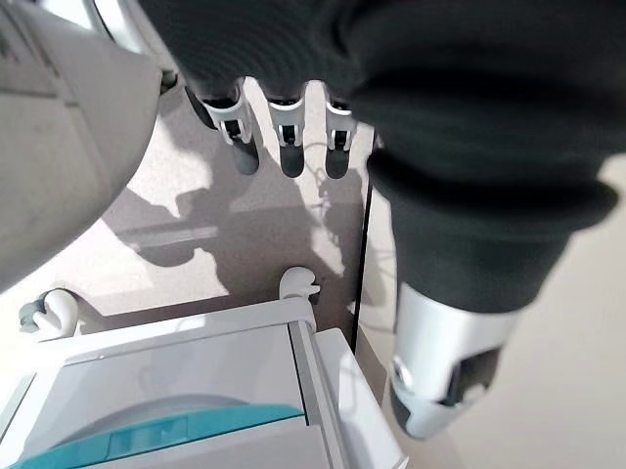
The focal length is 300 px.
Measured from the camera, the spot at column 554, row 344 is 33.0 centimeters away.
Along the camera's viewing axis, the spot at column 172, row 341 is 60.7 centimeters out.
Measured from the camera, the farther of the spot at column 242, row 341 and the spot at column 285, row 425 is the spot at column 242, row 341.
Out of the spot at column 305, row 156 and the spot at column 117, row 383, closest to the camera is the spot at column 117, row 383.
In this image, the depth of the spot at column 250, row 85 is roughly 59.1 centimeters.
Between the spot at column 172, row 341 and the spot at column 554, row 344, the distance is 60.7 centimeters.
